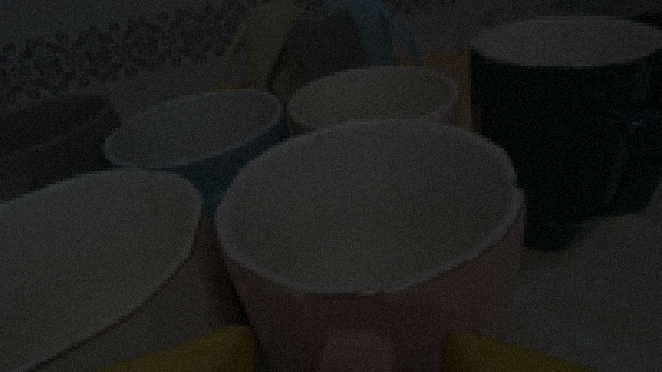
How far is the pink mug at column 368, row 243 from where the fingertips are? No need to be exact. 0.07 m
